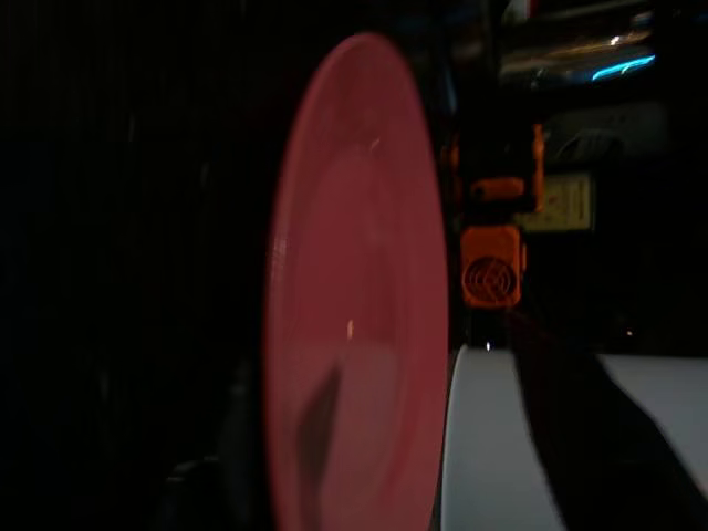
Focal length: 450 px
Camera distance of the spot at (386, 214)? Somewhere near 222 millimetres.
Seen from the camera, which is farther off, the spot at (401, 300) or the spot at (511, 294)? Farther: the spot at (511, 294)
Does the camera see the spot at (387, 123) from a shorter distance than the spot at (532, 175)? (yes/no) yes
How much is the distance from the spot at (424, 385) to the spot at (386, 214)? Close to 98 millimetres.
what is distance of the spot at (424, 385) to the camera About 247 millimetres.
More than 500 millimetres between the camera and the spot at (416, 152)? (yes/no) no
